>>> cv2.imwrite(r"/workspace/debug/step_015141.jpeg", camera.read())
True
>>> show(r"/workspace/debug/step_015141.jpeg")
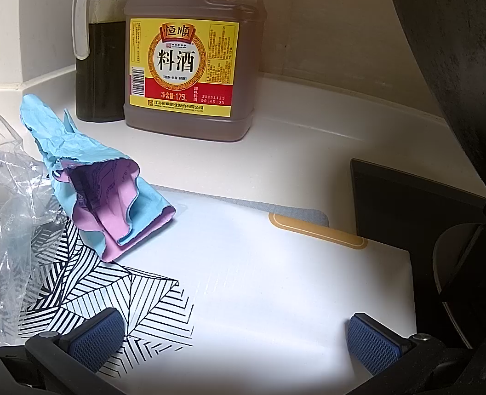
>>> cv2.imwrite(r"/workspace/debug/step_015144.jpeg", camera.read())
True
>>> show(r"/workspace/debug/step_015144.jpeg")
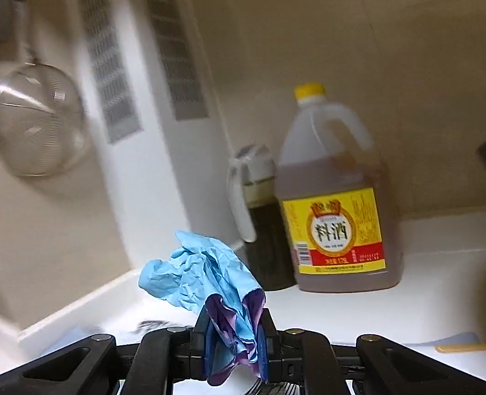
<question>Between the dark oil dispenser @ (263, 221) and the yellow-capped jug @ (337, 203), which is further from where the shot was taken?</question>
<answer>dark oil dispenser</answer>
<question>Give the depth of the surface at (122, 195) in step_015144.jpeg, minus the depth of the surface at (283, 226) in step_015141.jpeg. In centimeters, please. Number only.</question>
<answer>36.1</answer>
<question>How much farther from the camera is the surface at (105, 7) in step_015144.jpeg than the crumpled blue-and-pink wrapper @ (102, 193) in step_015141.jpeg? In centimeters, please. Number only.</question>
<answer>30.1</answer>
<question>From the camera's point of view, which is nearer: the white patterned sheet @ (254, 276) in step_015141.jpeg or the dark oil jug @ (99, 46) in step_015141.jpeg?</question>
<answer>white patterned sheet</answer>
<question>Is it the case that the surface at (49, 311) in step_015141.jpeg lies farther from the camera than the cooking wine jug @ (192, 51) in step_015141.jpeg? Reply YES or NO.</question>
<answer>NO</answer>
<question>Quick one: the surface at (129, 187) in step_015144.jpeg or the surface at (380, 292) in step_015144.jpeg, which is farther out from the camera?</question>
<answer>surface at (129, 187) in step_015144.jpeg</answer>
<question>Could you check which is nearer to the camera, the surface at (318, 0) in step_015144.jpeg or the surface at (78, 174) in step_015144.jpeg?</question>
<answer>surface at (318, 0) in step_015144.jpeg</answer>
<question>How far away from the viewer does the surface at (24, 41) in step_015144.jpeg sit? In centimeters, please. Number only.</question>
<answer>41.3</answer>
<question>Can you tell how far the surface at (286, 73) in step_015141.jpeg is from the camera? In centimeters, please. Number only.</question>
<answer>39.6</answer>
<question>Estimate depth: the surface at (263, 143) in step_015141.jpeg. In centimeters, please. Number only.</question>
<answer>34.7</answer>
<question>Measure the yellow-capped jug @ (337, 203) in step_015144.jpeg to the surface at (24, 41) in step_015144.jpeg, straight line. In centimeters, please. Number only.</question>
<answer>49.9</answer>
